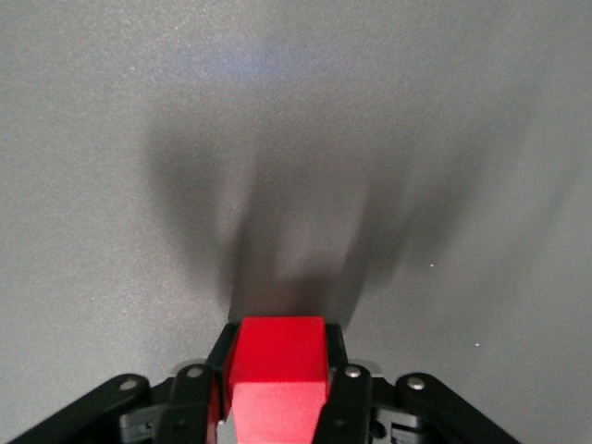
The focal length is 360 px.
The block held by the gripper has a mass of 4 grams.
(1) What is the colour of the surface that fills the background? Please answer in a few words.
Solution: Plain grey
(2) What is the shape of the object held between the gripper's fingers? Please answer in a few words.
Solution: A cube-like block
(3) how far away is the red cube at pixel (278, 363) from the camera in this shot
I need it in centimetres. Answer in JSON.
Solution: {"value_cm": 12.8}
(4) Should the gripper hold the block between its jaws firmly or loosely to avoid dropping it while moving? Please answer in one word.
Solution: Firmly
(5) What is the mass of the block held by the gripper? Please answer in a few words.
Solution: 4 grams
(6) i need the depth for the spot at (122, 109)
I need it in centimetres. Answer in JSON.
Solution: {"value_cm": 12.0}
